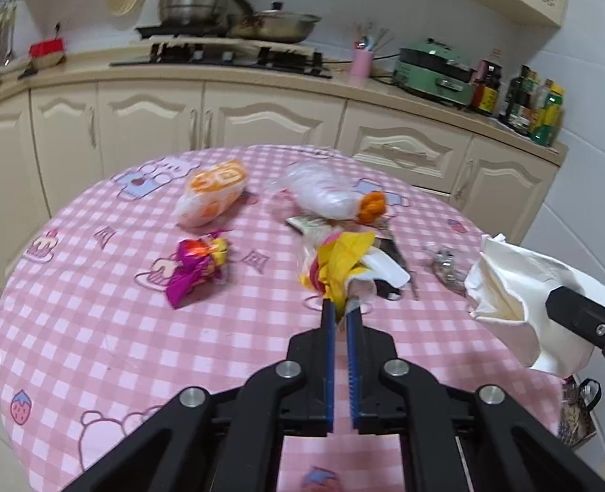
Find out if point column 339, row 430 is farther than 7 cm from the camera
Yes

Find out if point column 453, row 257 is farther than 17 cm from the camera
Yes

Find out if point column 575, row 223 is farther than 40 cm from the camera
Yes

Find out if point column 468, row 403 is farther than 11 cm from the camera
No

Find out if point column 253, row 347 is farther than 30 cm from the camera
No

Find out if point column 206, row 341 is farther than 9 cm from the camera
Yes

